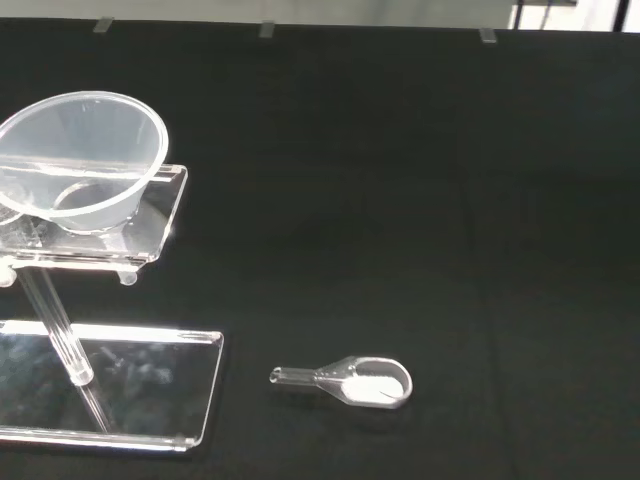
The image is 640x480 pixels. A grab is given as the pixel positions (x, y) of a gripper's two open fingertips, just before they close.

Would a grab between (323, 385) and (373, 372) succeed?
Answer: No

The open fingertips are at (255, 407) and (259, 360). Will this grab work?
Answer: No

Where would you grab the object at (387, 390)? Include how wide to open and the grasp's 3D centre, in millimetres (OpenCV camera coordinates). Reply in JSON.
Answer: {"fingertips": [[340, 356], [341, 403]], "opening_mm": 41, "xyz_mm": [14, 105, 463]}

